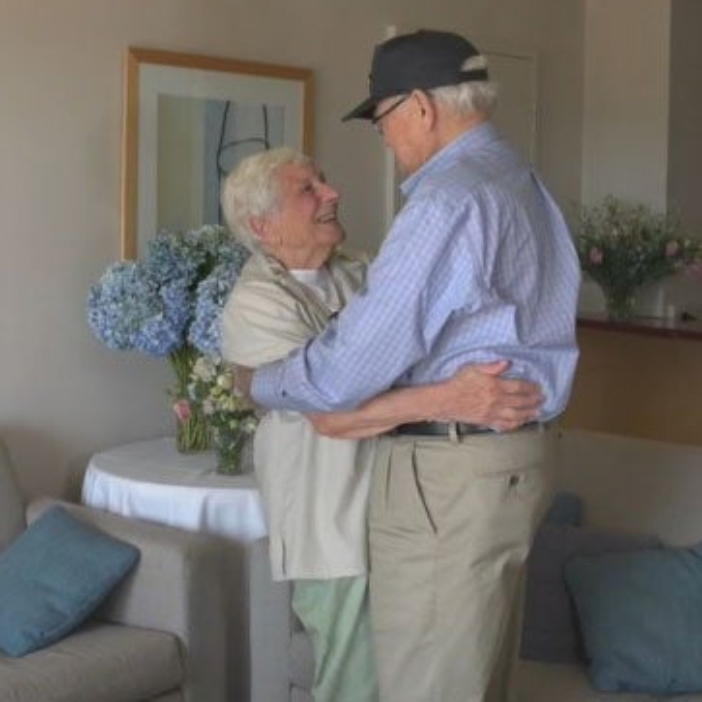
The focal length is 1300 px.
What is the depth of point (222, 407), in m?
3.348
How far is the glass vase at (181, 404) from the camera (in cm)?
360.9
